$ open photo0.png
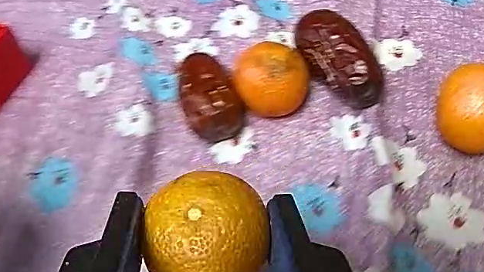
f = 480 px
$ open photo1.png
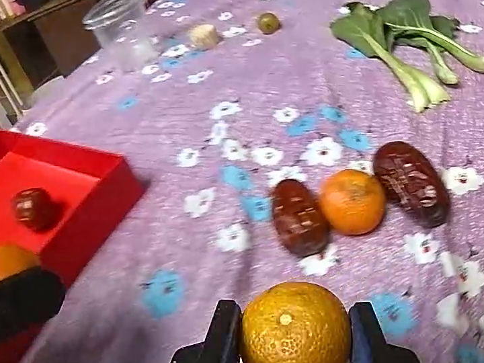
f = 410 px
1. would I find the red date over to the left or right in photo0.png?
Right.
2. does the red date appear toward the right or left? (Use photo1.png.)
Right.
